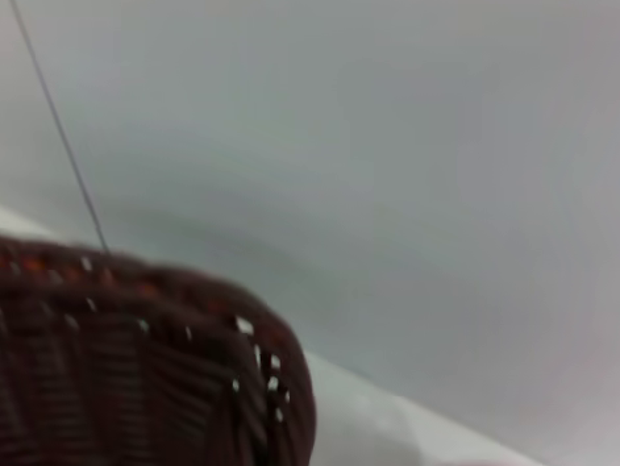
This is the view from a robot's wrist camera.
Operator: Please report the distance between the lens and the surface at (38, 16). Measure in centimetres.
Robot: 23.2 cm
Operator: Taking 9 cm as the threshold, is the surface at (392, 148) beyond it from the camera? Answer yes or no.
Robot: Yes
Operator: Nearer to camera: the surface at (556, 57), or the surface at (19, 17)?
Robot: The surface at (556, 57)
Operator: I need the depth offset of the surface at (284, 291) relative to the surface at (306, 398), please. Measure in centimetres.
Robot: 9.8 cm
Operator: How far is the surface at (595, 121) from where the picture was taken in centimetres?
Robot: 16.3 cm
